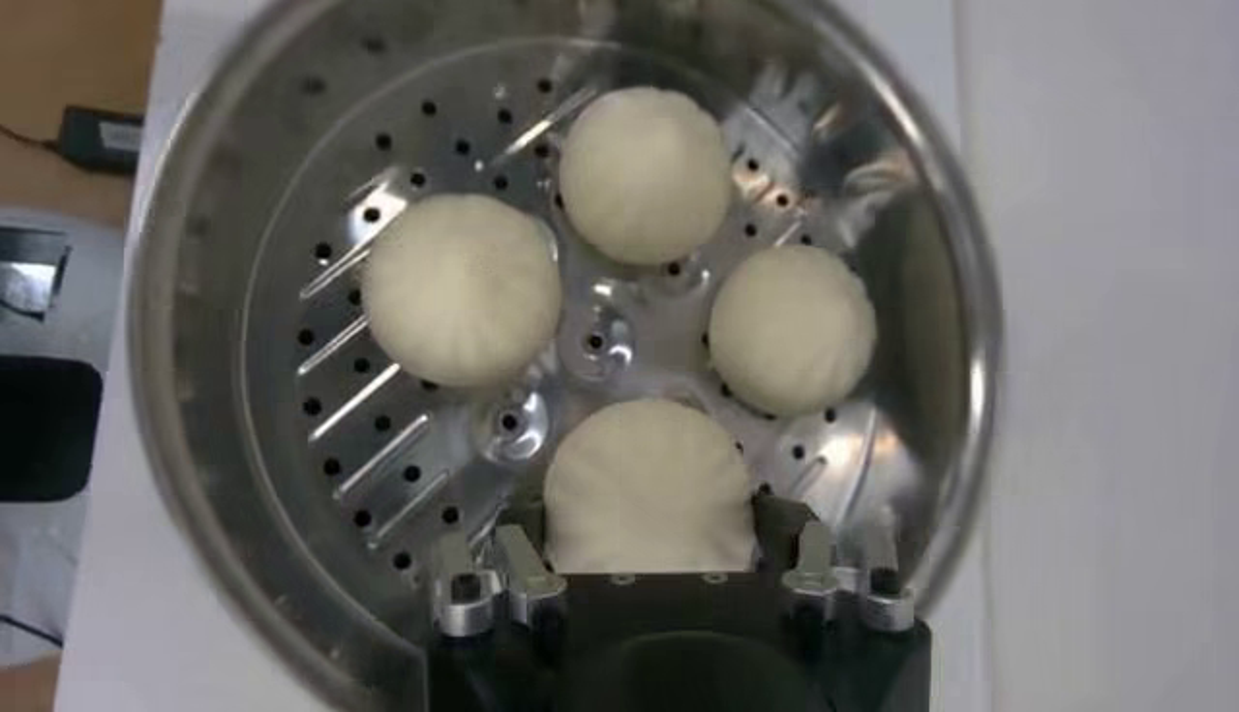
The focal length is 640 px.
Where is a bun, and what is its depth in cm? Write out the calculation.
Location: (643, 484)
Endpoints: (544, 490), (749, 483)
Apparent span = √((749 - 544)² + (490 - 483)²) = 205 px
Real span ≈ 7.7 cm
Depth = focal length × real span / apparent span = 640 × 7.7 / 205 = 24.0 cm
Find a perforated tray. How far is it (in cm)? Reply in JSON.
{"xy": [370, 436], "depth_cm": 25.3}
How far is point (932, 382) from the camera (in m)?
0.263
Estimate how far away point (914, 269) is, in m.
0.270
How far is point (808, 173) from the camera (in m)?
0.291
